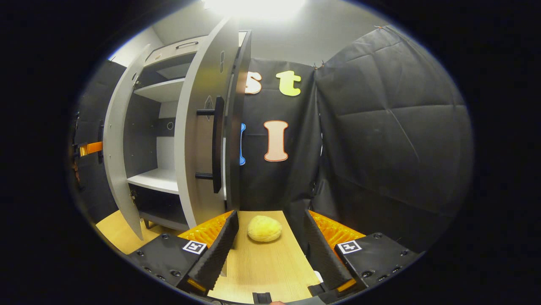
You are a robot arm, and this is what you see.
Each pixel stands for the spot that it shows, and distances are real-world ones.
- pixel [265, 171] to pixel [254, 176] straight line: 0.039 m
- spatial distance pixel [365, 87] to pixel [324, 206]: 0.383 m
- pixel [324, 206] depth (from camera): 0.357 m
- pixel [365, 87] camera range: 0.217 m
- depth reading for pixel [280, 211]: 0.398 m
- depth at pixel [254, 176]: 0.420 m
